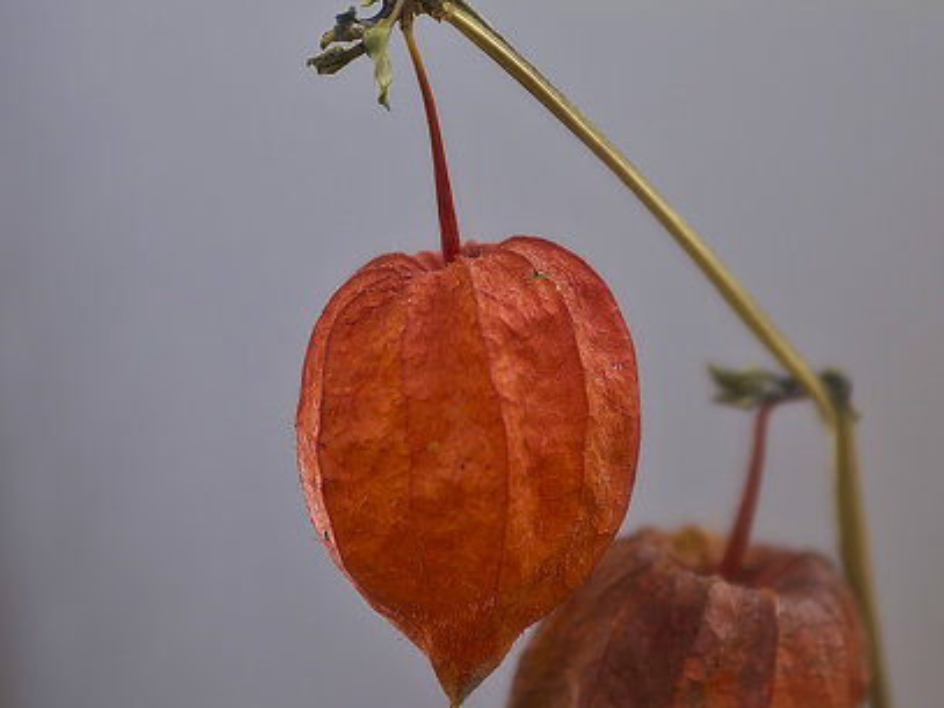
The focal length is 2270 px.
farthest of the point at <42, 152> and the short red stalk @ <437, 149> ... the point at <42, 152>
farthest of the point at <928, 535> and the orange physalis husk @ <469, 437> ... the point at <928, 535>
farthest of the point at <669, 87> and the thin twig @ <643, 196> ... the point at <669, 87>
